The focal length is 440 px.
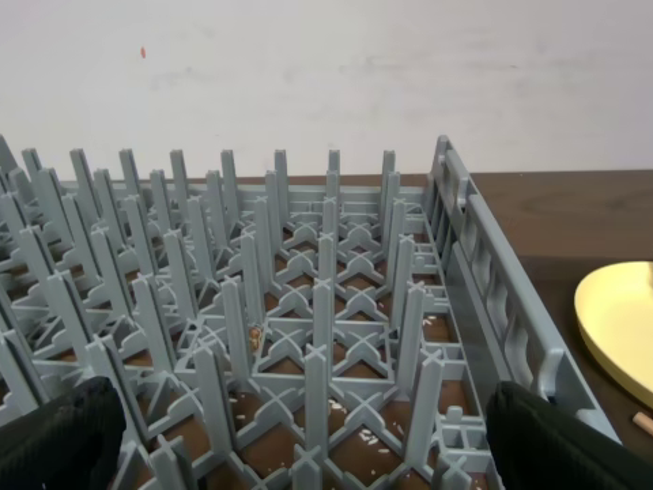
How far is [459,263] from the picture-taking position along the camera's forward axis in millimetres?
349

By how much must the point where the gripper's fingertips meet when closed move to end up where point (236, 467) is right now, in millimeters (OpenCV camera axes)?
(-45, 92, 152)

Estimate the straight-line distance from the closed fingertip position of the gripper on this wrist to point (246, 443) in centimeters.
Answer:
19.4

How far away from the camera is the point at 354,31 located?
0.530 metres

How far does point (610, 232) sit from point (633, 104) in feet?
0.705

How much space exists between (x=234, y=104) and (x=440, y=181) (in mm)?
291

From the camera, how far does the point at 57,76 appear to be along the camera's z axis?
540 millimetres

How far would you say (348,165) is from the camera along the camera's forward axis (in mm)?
615

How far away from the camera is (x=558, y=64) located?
1.832 ft

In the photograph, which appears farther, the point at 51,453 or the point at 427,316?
the point at 427,316

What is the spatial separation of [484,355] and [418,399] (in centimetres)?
8.3

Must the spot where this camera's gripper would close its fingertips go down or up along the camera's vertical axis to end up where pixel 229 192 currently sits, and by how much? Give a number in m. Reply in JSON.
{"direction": "up", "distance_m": 0.092}

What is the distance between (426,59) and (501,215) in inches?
8.33

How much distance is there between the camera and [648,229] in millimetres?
492

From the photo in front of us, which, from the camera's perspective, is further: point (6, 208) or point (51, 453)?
point (6, 208)

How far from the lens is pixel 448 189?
0.409 m

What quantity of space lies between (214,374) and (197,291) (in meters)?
0.179

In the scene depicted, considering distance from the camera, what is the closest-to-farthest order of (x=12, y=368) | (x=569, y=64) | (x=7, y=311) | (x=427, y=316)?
(x=12, y=368), (x=7, y=311), (x=427, y=316), (x=569, y=64)

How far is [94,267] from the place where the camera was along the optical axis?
397 millimetres

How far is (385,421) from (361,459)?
0.031 meters

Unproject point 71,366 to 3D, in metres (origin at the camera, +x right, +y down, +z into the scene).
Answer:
(-0.181, 0.086, 0.302)

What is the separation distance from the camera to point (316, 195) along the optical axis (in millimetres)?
507

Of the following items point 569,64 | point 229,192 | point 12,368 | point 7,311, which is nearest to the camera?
point 12,368

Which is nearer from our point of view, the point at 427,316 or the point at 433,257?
the point at 427,316

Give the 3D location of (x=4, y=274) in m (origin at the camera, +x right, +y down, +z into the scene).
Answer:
(-0.314, 0.028, 0.411)

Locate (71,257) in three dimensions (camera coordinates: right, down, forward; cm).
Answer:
(-25.4, 1.3, 42.4)

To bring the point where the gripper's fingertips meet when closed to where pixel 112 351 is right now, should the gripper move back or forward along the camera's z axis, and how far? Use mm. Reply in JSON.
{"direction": "forward", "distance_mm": 124}
